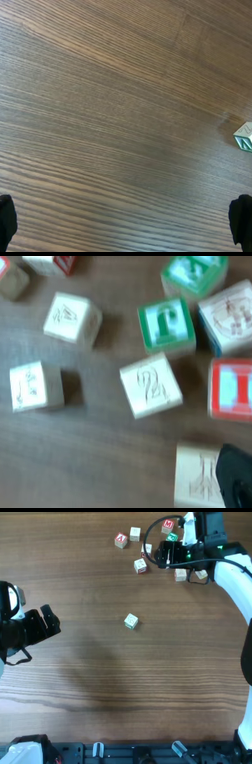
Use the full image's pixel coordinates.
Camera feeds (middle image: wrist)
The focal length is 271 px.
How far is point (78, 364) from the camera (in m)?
0.22
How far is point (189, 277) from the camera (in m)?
0.17
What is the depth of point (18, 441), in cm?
22.3
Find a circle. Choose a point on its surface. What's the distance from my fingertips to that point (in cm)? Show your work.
Where the fingertips would meet: pixel (86, 456), depth ~ 9.5 cm
Circle: pixel (237, 318), depth ~ 15.2 cm
Forward = object depth - fingertip depth = 15.2 - 9.5 = 5.7 cm
Right of the fingertips ~ 8.5 cm
Down from the fingertips ~ -5.7 cm
Distance = sqrt(forward**2 + right**2 + down**2) = sqrt(5.7**2 + 8.5**2 + (-5.7)**2) = 11.7 cm
